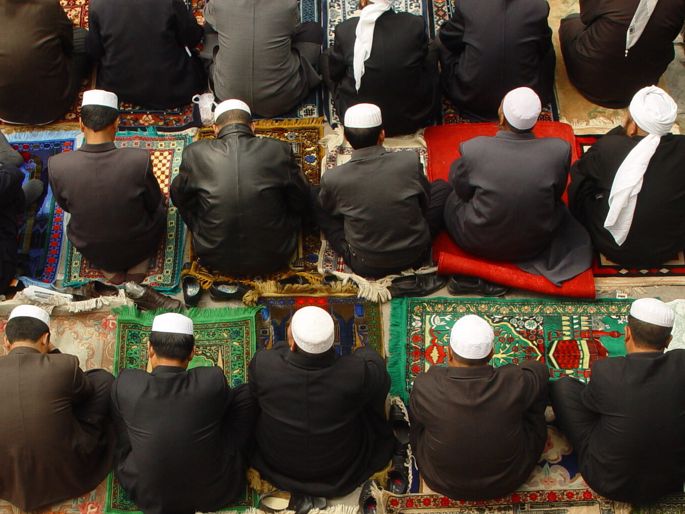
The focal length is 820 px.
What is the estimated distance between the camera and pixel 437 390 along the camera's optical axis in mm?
3533

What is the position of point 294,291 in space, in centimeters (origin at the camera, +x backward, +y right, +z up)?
(-428, -25, -18)

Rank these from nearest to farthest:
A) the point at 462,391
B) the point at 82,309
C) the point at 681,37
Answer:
the point at 462,391 < the point at 82,309 < the point at 681,37

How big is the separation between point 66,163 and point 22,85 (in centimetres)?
94

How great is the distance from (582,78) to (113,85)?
2.81m

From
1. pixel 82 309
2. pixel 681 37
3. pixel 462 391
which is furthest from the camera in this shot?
pixel 681 37

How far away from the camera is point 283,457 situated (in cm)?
370

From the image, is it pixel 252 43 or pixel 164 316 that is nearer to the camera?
pixel 164 316

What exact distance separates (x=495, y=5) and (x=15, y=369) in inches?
122

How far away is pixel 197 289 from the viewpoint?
14.0 feet

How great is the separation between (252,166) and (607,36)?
2220 mm

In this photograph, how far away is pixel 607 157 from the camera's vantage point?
416 centimetres

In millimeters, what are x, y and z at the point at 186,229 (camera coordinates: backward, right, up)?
(-4547, -869, 156)

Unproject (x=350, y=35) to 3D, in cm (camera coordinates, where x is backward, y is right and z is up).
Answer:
(-452, 4, 122)

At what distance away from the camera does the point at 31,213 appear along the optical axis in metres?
4.60

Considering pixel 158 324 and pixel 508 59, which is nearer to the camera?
pixel 158 324

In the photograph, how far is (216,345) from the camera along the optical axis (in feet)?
13.7

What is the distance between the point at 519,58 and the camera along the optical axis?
4604 millimetres

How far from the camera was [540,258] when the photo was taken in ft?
14.1

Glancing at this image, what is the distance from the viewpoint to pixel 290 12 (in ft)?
15.0

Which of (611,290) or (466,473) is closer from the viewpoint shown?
(466,473)

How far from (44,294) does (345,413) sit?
1736 mm

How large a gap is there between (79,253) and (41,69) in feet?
3.59
